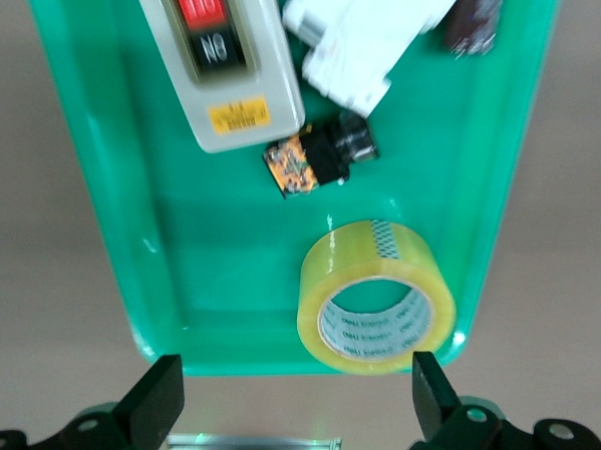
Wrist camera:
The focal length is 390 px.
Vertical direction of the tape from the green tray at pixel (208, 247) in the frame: down
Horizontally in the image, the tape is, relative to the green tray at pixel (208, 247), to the right.
